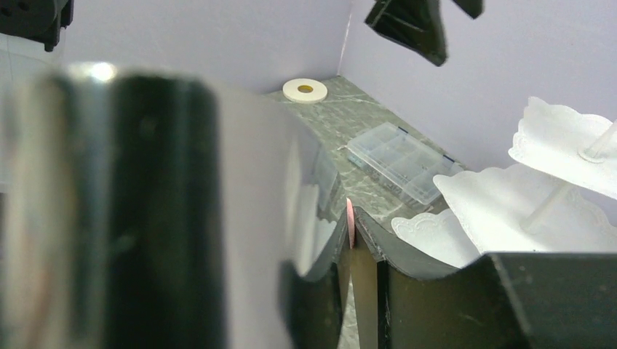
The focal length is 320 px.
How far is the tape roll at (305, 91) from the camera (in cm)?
86.0
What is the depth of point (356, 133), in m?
0.747
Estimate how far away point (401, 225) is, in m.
0.539
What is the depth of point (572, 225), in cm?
40.4
